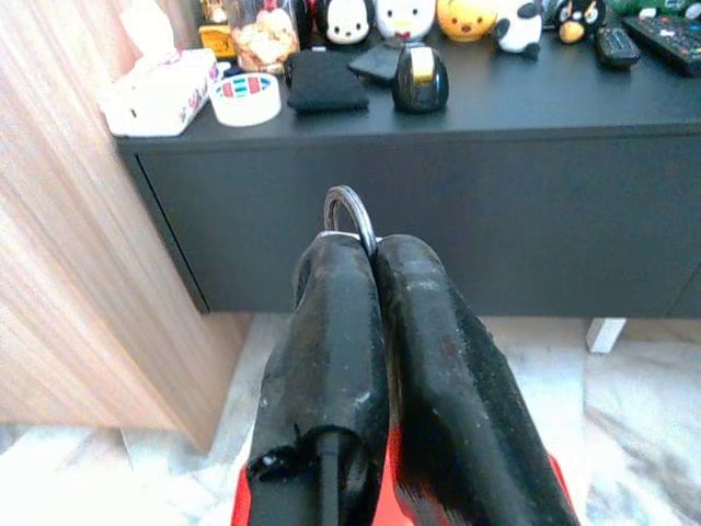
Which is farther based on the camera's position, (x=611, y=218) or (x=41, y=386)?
(x=41, y=386)

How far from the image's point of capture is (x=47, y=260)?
483 mm

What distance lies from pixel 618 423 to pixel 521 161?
0.58 m

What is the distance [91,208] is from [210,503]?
549 mm

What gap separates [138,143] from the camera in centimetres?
56.0

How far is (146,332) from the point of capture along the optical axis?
63.9 centimetres

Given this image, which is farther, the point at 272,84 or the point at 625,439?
the point at 625,439

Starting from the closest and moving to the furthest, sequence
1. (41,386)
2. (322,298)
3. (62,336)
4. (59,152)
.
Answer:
1. (322,298)
2. (59,152)
3. (62,336)
4. (41,386)

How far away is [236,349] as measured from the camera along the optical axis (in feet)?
3.10

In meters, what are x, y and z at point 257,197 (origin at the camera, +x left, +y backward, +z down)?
(0.125, -0.604, -0.080)

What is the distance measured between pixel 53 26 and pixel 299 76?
0.28 metres

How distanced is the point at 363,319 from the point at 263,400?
0.060 feet

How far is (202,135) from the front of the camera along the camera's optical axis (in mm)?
556

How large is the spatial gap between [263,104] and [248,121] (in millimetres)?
29

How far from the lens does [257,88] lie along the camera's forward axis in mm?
602

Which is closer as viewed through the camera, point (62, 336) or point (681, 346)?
point (62, 336)

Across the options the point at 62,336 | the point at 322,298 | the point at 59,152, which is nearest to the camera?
the point at 322,298

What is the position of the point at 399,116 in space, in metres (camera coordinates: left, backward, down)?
(-0.062, -0.549, -0.173)

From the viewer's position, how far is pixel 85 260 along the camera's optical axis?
528mm

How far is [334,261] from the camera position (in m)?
0.08

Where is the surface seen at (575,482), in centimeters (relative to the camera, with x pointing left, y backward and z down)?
(-38.6, -75.0, 38.7)

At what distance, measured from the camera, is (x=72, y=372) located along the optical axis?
657 millimetres

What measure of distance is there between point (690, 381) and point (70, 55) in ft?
3.73
